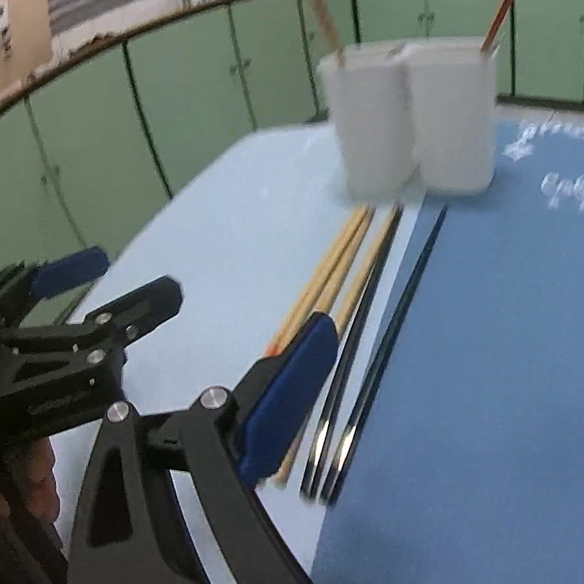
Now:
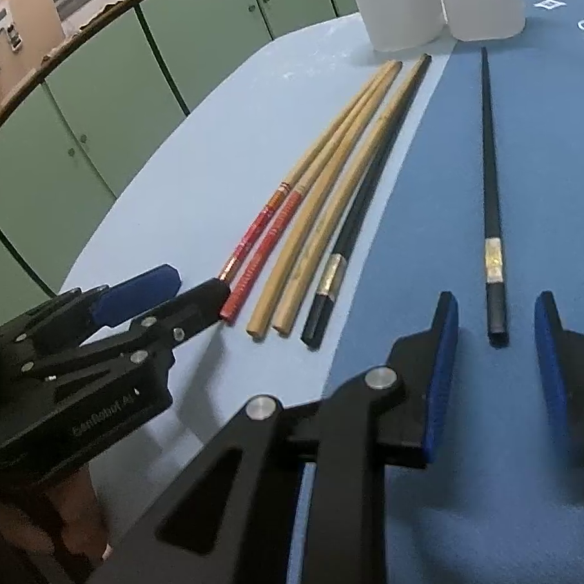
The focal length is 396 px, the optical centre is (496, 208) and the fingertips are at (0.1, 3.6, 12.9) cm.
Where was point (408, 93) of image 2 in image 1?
[380, 257]
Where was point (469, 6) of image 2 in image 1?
[441, 158]
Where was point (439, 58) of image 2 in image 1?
[409, 212]
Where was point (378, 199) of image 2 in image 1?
[355, 373]
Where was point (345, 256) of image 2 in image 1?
[331, 421]
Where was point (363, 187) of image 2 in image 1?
[343, 360]
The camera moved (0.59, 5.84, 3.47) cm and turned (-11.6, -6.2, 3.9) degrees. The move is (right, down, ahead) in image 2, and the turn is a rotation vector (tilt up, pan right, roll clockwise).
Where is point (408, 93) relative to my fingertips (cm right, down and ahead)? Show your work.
Match in image 1: (380, 257)
Lens distortion: too large to triangulate
Depth by eye ≈ 25.6 cm
Right of the camera ≈ -5.9 cm
Down from the camera ≈ -7.8 cm
Offset = (right, down, depth) - fingertips = (-5.9, -7.8, 25.6) - (0.1, 3.6, 12.9) = (-6.0, -11.4, 12.7) cm
Between the fingers? no
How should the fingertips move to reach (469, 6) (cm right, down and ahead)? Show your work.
Match in image 1: (441, 158)
Lens distortion: too large to triangulate
Depth by eye ≈ 29.6 cm
Right of the camera ≈ -2.2 cm
Down from the camera ≈ -16.6 cm
Offset = (right, down, depth) - fingertips = (-2.2, -16.6, 29.6) - (0.1, 3.6, 12.9) = (-2.3, -20.2, 16.7) cm
Between the fingers? no
